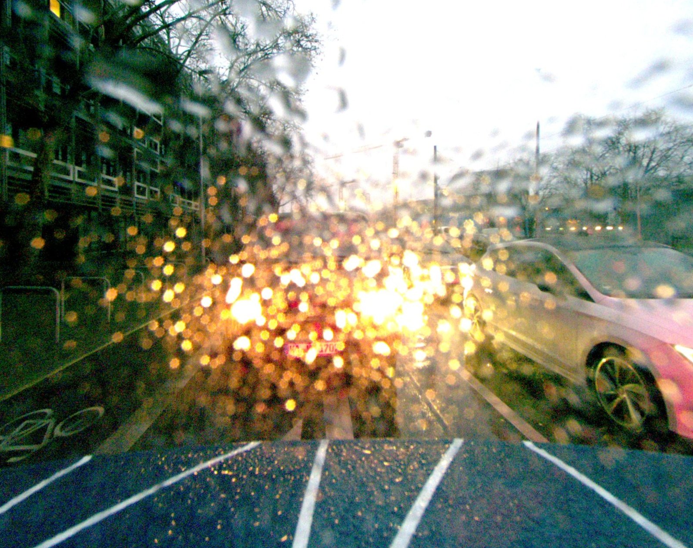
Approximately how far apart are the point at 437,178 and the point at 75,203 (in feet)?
95.9

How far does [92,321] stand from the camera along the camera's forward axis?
798 cm

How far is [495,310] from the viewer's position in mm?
5037

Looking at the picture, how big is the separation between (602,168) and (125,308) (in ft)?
252

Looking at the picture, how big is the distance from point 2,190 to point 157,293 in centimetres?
965

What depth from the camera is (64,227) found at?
72.7 ft

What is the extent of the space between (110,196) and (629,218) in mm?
74923

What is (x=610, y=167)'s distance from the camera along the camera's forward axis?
180 feet

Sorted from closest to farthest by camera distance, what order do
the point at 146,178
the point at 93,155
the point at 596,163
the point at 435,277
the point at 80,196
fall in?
the point at 435,277
the point at 80,196
the point at 93,155
the point at 146,178
the point at 596,163

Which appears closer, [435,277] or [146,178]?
[435,277]

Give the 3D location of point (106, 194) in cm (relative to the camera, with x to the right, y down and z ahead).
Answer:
(-1490, -495, 2340)

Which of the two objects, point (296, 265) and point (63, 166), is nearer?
point (296, 265)

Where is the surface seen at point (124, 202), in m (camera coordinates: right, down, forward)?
(-15.24, -4.95, 25.91)

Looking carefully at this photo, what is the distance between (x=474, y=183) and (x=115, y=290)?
77.0m

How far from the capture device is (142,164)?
28.4 metres

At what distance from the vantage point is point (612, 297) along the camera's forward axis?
463cm

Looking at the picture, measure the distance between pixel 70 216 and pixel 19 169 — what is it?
6.61m

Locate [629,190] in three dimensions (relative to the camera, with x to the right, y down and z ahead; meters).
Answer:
(44.89, -13.53, 64.96)

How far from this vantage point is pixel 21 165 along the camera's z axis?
17.6m

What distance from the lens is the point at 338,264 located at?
5317mm

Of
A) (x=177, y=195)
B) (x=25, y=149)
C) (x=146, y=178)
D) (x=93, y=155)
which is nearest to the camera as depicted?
(x=25, y=149)

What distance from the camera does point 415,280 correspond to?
10121mm

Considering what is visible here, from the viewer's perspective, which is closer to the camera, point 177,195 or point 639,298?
point 639,298
